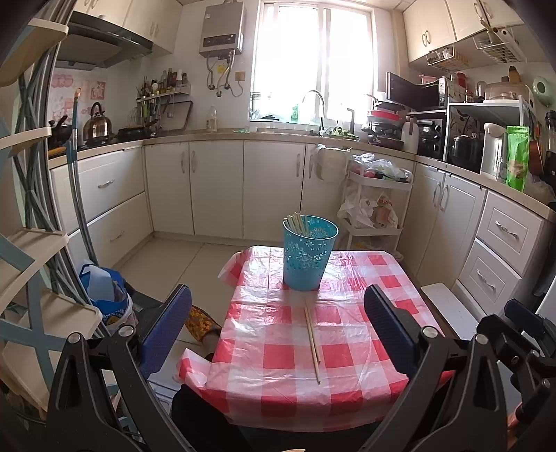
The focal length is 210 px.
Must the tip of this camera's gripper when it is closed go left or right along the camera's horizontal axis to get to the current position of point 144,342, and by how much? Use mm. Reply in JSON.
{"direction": "left", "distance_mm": 51}

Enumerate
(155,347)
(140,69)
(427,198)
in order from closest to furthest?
(155,347)
(427,198)
(140,69)

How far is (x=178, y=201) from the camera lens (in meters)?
1.392

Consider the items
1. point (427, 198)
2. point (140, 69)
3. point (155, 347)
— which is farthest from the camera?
point (140, 69)

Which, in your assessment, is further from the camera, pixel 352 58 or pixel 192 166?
pixel 352 58

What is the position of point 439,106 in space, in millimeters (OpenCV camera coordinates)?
(1157, -850, 1001)

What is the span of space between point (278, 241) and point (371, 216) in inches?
25.40

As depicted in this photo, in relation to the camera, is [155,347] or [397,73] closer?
[155,347]

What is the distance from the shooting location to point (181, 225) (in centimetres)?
147.0

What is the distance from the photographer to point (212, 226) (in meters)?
1.465

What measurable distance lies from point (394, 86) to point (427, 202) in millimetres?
959

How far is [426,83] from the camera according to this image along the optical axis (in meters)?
1.108

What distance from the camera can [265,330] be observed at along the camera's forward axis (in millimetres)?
396

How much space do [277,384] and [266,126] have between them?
5.793 ft

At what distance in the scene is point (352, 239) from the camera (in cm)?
122.2

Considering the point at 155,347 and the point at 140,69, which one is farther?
the point at 140,69

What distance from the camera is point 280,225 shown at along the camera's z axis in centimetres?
142.8

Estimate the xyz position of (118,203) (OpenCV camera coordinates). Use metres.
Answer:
(-0.990, -0.141, 1.068)

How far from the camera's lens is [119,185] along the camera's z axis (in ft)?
3.437

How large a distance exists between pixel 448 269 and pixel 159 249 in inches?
71.69

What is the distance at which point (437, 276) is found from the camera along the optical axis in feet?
2.946

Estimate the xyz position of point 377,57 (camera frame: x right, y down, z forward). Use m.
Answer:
(0.901, -1.500, 1.305)

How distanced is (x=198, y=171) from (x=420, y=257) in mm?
1507

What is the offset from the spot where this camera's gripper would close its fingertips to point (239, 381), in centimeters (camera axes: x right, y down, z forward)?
(-6.0, 22.0, 14.8)

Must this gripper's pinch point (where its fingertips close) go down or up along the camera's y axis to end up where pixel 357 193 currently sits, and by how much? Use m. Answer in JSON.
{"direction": "up", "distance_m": 0.200}

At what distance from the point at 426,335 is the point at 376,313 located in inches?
1.34

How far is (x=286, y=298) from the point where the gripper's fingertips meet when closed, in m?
0.389
